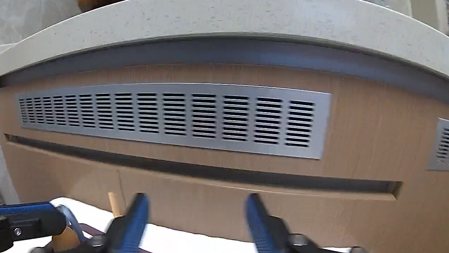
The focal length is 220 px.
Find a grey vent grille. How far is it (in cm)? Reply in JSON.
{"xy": [220, 116], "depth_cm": 25.3}
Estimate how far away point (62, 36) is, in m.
0.250
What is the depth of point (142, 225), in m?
0.102
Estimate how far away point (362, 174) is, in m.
0.221
